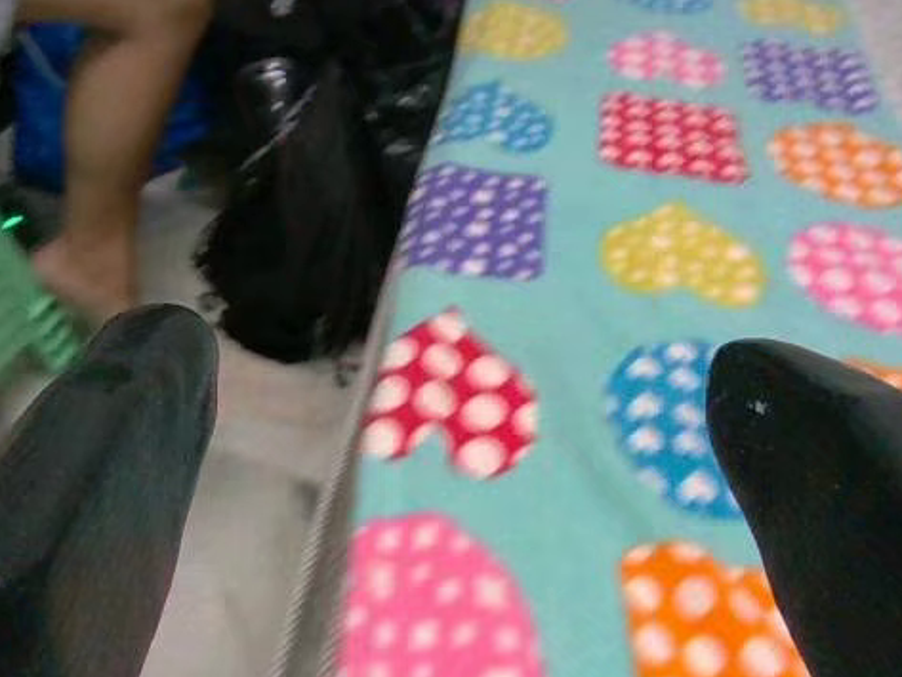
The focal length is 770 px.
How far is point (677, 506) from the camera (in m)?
0.45
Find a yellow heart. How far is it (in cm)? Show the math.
Location: (664, 250)
Edge pixels: (602, 239), (761, 263)
Size in the image = √((761 - 602)² + (263 - 239)²) = 161 px
Real size ≈ 12.5 cm
Depth = focal length · real size / size in the image = 770 · 12.5 / 161 = 59.8 cm
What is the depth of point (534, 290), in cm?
57.2
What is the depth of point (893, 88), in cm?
83.4
